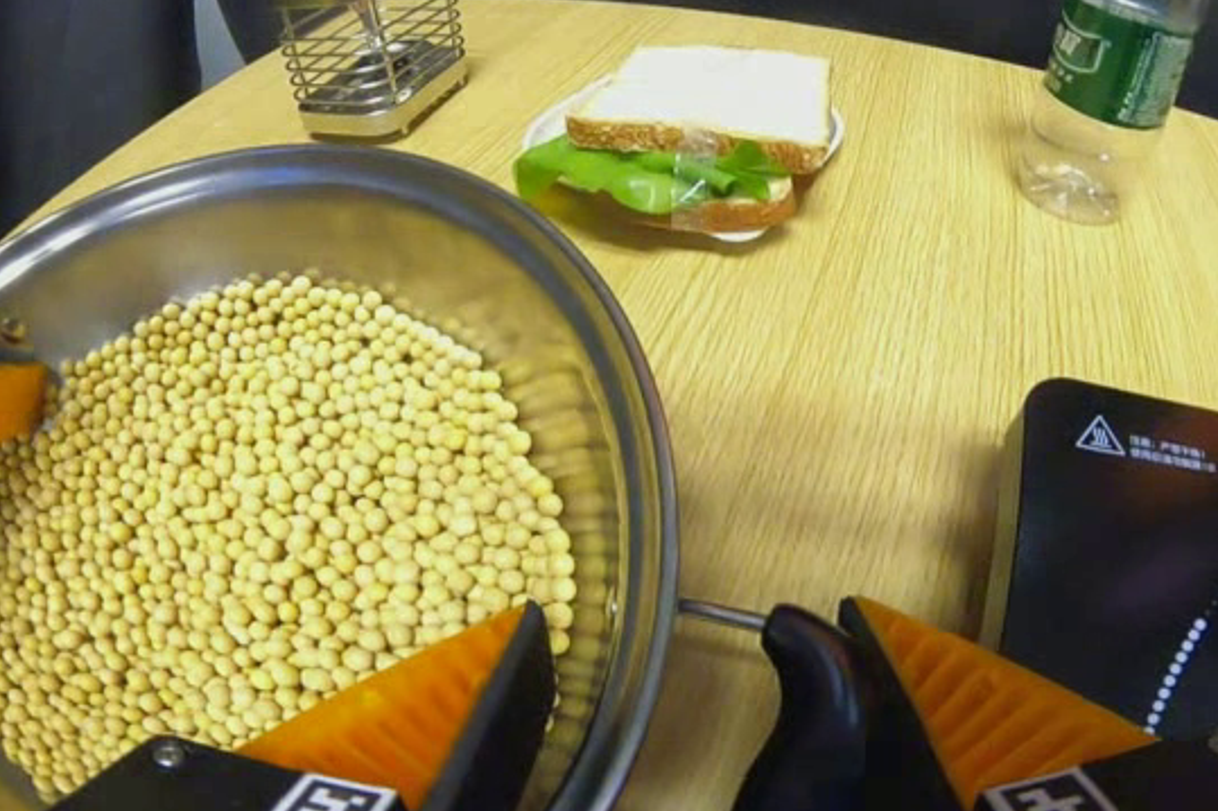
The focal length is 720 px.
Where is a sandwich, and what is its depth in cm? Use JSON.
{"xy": [690, 145], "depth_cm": 28.3}
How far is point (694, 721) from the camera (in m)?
0.159
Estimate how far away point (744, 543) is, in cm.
20.1
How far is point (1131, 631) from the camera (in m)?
0.119
